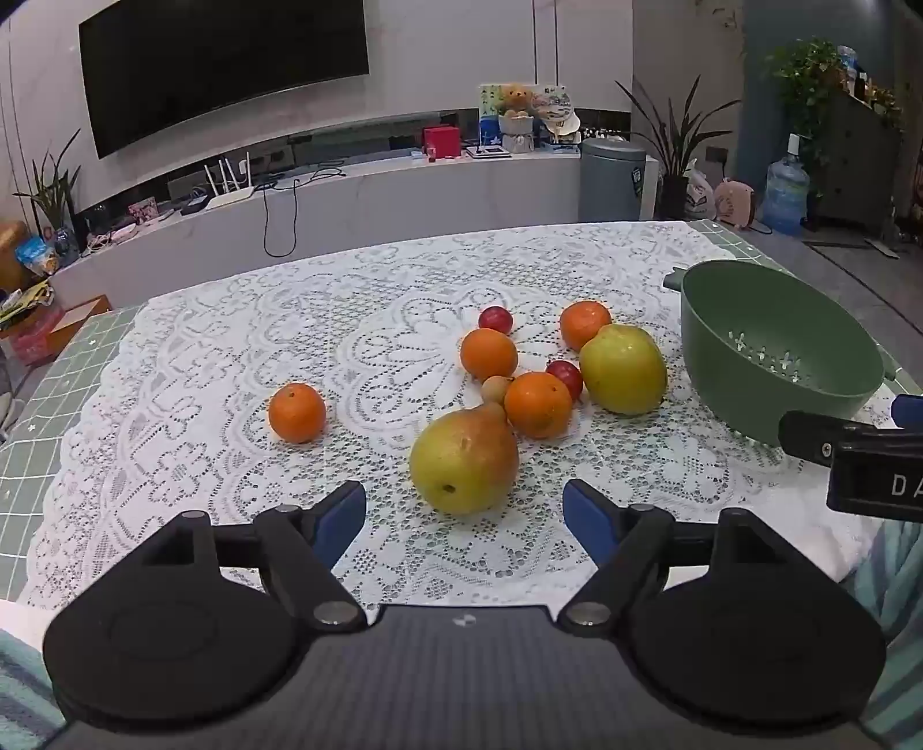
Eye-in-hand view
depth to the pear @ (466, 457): 0.225 metres
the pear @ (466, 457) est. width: 0.062 metres
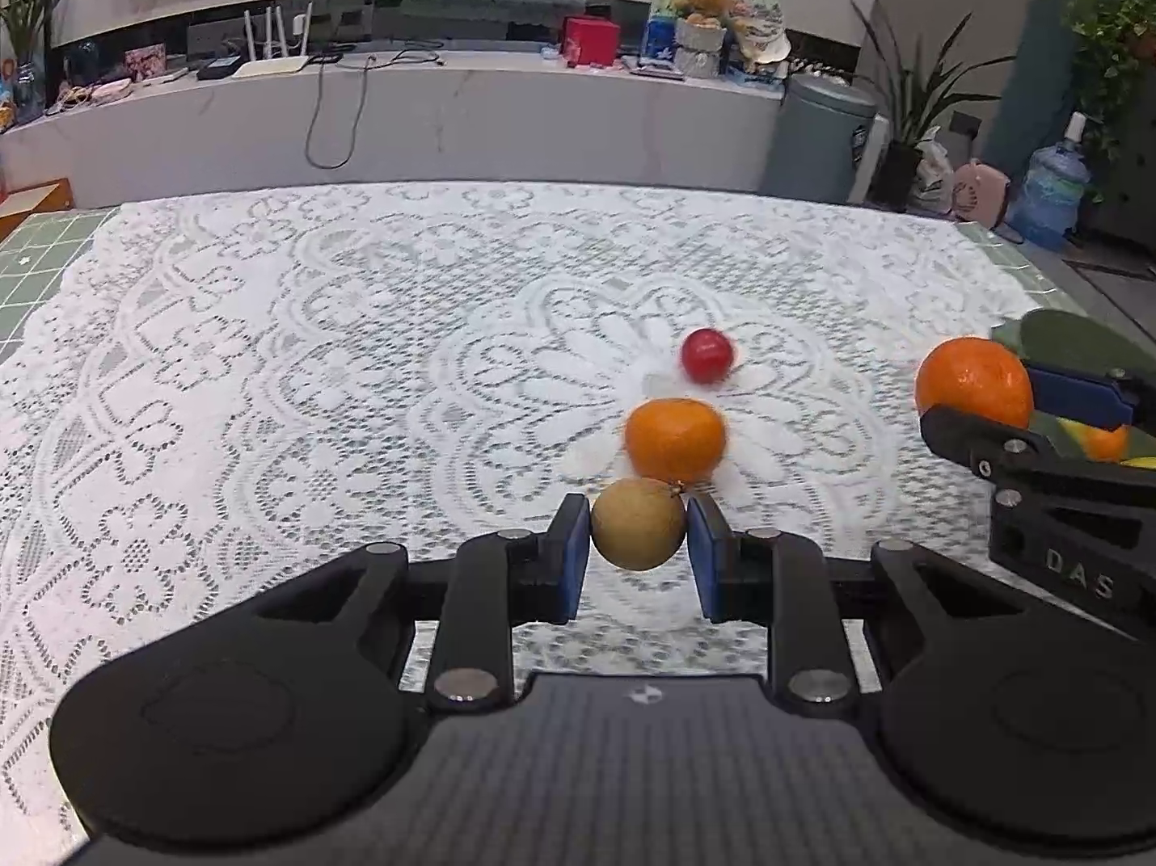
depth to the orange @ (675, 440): 0.252 metres
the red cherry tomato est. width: 0.030 metres
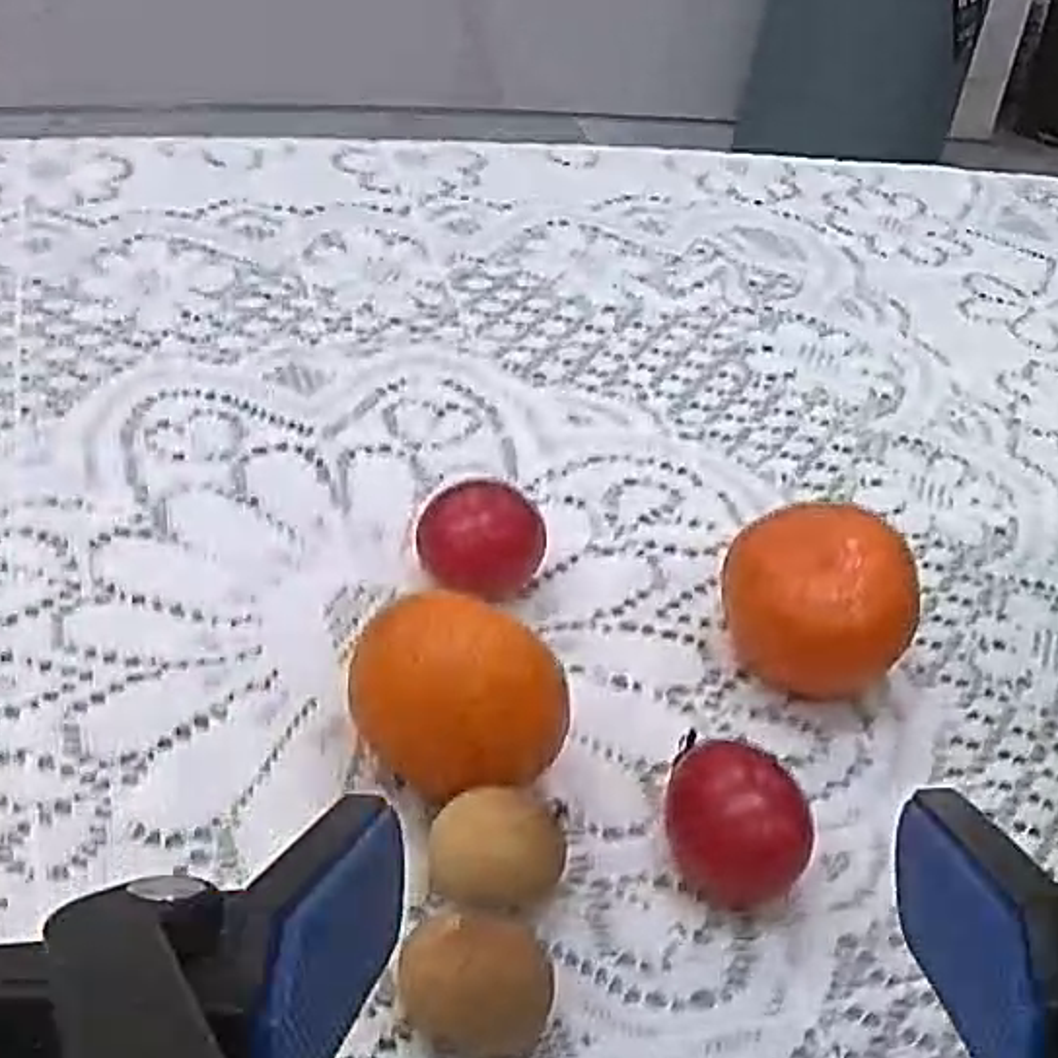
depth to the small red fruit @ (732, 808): 0.282 metres
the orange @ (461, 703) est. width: 0.045 metres
